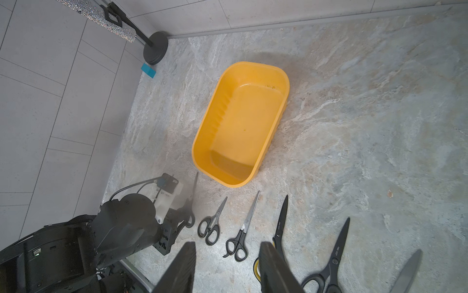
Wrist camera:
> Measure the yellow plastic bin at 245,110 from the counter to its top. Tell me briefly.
It's 2.4 inches tall.
